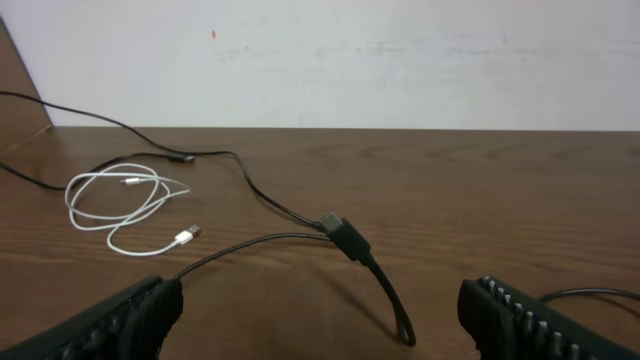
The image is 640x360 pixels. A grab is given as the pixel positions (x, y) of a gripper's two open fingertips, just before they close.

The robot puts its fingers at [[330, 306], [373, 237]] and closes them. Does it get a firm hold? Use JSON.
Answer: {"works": true}

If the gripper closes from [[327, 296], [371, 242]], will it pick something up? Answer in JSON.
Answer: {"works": true}

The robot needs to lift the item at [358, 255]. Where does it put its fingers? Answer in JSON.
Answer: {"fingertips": [[321, 243], [381, 287]]}

